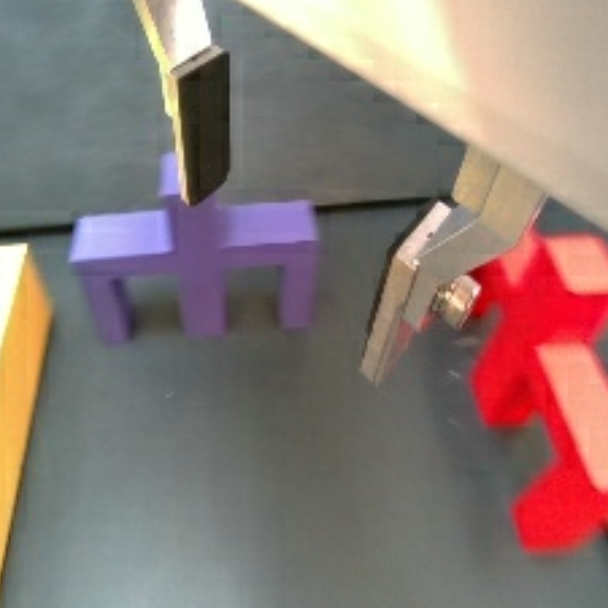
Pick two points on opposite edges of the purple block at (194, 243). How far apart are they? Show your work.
True size ~ 15.8 cm
Opposite edges: (70, 254), (318, 234)
Size in the image = sqrt((318 - 70)**2 + (254 - 234)**2) = 249 px
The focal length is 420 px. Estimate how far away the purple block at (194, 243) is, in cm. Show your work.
Depth = focal length * true size / size in the image = 420 * 15.8 / 249 = 26.7 cm
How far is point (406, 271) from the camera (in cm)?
10.5
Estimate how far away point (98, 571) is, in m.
0.241
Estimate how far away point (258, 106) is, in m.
0.362
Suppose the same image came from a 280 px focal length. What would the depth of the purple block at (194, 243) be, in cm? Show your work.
Depth = focal length * true size / size in the image = 280 * 15.8 / 249 = 17.8 cm
